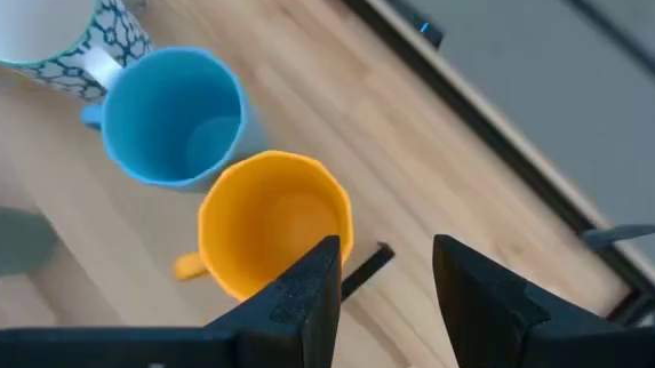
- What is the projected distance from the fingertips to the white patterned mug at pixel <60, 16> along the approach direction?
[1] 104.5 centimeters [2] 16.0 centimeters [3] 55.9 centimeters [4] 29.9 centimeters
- [2]
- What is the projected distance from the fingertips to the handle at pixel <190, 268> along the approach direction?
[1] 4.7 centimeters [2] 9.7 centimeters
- [2]
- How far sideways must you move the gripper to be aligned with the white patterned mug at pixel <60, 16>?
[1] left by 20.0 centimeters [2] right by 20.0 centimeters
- [1]
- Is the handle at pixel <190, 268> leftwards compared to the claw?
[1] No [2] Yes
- [2]
